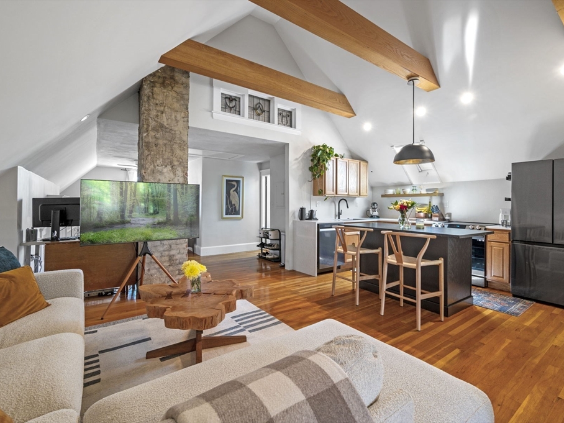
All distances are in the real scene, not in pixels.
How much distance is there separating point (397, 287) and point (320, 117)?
12.2ft

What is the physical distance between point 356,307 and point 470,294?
4.81 feet

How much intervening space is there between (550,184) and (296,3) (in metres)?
3.67

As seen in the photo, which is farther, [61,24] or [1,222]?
[1,222]

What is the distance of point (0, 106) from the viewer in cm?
172

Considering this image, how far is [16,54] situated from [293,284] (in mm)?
3856

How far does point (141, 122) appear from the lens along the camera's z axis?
3880 millimetres

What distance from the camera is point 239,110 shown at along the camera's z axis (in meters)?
4.72

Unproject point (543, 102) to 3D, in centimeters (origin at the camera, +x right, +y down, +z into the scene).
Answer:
(334, -139, 343)

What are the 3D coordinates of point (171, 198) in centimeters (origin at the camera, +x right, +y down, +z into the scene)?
(-134, -16, 348)

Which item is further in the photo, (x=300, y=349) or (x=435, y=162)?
(x=435, y=162)

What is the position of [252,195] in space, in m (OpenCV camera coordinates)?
(-0.80, -0.45, 7.79)

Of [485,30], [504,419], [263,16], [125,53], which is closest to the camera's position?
[504,419]

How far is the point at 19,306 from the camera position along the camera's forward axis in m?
1.95

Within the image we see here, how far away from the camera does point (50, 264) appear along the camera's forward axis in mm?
3588

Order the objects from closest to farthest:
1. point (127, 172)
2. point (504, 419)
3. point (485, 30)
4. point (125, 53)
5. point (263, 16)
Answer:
point (504, 419)
point (125, 53)
point (485, 30)
point (263, 16)
point (127, 172)

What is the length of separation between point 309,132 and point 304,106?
51 cm

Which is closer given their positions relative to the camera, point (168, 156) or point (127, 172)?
point (168, 156)

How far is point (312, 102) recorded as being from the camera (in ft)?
15.6

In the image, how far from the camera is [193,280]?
233 centimetres

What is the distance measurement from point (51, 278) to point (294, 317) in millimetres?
2236

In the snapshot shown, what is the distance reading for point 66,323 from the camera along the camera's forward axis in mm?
1853

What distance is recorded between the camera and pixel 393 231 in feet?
10.4
